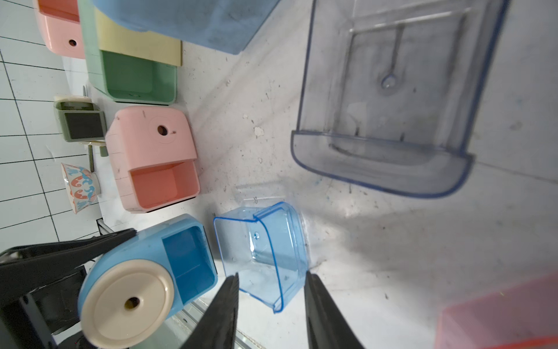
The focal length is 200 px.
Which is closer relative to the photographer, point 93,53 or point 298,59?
point 298,59

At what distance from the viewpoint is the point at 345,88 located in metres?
0.094

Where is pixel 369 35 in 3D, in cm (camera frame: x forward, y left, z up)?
(8.4, -4.3, 5.6)

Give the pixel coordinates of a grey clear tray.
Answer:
(386, 99)

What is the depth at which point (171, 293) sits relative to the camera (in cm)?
14.3

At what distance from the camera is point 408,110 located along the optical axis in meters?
0.081

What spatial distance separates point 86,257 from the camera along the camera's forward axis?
0.139m

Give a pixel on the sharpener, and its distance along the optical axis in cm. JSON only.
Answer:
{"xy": [144, 271], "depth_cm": 13.3}

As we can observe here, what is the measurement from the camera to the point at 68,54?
0.290 m

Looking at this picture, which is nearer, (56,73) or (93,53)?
(93,53)

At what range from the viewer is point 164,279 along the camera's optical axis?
0.140 meters

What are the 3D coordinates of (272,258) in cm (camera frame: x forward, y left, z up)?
(14.8, -0.1, -5.9)

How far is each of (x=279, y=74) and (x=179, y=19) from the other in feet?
0.180

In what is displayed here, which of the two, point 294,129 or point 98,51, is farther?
point 98,51

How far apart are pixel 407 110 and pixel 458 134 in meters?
0.019

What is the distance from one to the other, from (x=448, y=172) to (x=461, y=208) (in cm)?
1.4

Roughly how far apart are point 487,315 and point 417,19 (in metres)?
0.112

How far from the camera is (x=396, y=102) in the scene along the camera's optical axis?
8.3 centimetres

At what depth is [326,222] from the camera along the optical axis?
0.115 m
